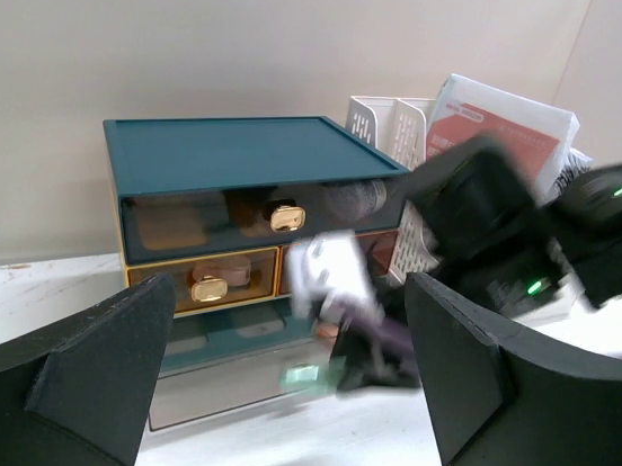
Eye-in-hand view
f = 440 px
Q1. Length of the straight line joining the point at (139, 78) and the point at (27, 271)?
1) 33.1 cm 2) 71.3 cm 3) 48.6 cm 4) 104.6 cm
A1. 1)

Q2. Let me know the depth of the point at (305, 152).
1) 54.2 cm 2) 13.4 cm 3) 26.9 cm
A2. 1)

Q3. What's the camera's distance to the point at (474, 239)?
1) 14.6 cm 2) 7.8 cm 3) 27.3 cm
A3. 3)

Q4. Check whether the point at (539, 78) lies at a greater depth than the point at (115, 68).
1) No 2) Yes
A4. 2)

